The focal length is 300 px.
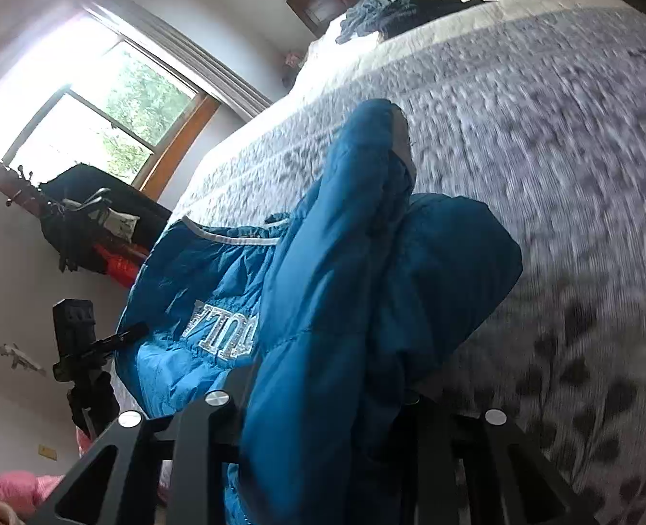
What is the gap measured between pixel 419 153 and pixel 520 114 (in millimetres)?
129

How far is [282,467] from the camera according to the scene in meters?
0.06

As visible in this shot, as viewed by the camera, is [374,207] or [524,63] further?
[524,63]

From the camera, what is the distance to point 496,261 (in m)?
0.10

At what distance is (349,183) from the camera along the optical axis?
0.297ft

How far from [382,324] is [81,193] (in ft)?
5.52

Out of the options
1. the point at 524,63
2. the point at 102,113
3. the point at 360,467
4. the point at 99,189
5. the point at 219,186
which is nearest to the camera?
the point at 360,467

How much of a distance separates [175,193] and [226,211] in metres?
1.51

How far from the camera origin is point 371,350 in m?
0.08

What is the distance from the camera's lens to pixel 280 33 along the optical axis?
2.36 metres

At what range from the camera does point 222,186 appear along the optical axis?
720 mm

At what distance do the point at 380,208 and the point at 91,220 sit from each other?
1600mm

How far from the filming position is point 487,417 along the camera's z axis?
0.215ft

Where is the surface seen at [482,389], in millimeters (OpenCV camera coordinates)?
(108, 84, 165)

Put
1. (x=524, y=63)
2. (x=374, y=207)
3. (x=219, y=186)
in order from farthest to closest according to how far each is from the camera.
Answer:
(x=219, y=186) > (x=524, y=63) > (x=374, y=207)

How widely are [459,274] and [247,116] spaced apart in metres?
2.47

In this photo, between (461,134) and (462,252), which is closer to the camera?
(462,252)

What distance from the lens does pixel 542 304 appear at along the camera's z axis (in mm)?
161

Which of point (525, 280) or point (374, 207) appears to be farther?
point (525, 280)

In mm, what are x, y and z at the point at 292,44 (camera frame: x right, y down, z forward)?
(-291, -2264, 2453)

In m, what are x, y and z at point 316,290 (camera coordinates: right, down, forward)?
(-0.002, 0.008, 0.078)

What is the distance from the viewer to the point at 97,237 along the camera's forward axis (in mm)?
1206

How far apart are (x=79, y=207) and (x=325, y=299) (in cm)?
159.2
